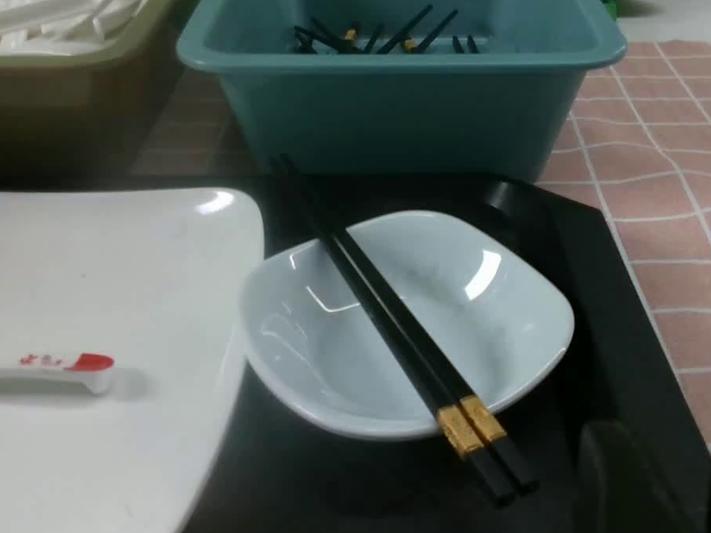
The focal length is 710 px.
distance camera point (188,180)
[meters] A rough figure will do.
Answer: 0.42m
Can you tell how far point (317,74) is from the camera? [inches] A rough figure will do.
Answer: 14in
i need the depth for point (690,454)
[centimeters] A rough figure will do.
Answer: 24cm
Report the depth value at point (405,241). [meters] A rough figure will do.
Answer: 0.35m
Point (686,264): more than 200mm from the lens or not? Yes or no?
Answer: Yes
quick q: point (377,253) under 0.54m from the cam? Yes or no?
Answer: Yes
